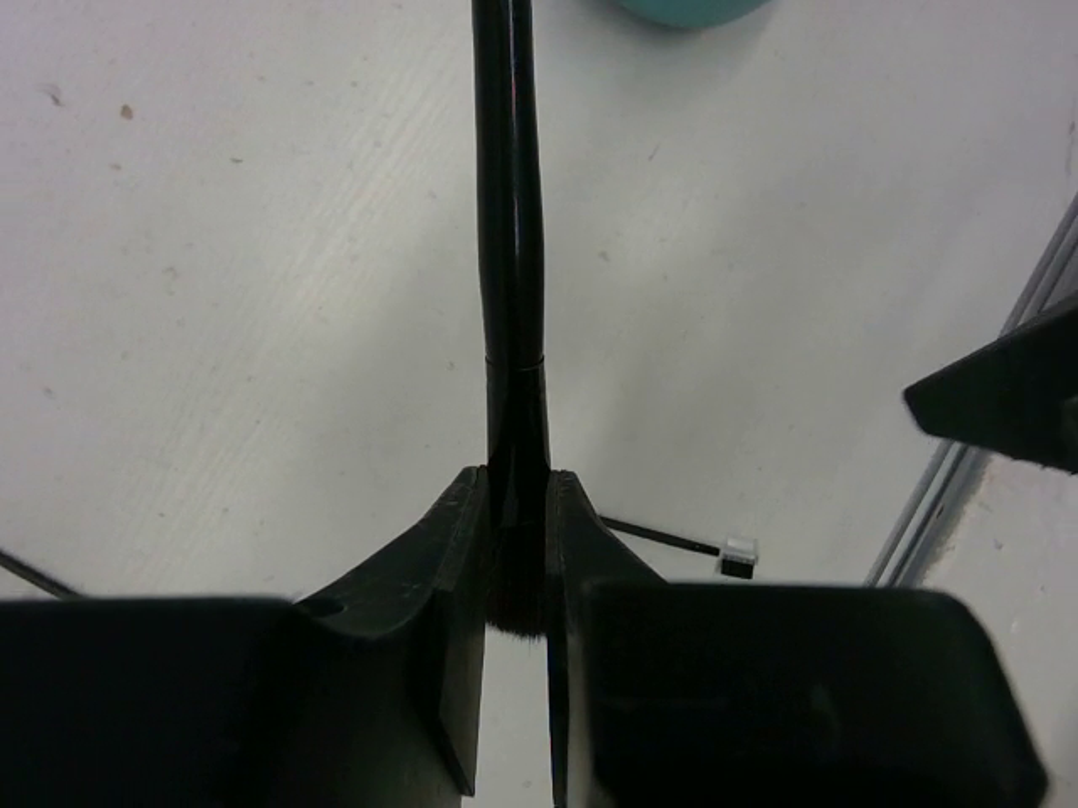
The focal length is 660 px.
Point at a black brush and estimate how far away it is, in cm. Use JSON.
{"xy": [507, 142], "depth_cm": 10.7}
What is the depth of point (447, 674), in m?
0.08
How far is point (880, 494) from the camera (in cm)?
42.4
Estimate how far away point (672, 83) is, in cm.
35.3
